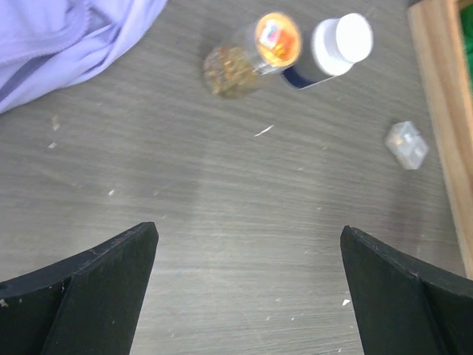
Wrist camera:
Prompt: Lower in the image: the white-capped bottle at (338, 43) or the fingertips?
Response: the fingertips

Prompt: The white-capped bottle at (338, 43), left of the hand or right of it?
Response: right

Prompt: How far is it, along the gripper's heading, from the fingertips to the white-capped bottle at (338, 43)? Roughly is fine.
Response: approx. 18 cm

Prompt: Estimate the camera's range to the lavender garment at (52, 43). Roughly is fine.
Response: approx. 22 cm

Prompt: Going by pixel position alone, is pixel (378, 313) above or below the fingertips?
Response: below

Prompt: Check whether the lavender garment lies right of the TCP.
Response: no

